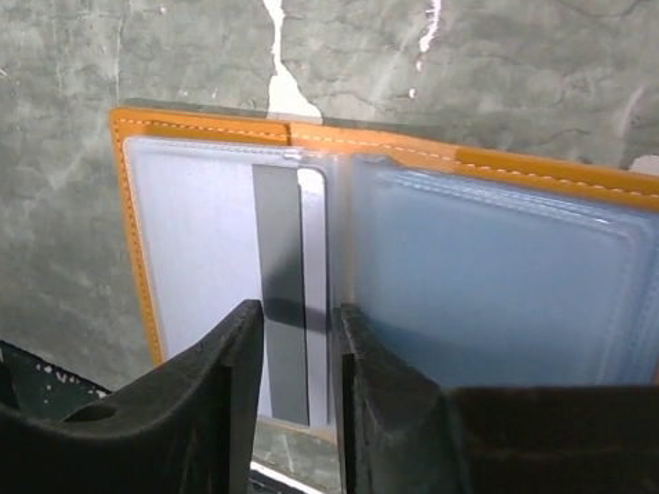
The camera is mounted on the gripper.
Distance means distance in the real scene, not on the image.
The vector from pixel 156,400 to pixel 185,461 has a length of fifteen millimetres.
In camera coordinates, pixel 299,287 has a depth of one hundred fifty-two millimetres.
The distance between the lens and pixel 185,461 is sixty-nine millimetres.
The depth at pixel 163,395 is eighty-four millimetres.
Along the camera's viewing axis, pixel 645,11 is ninety-six millimetres out.
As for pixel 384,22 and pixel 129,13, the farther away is pixel 129,13.
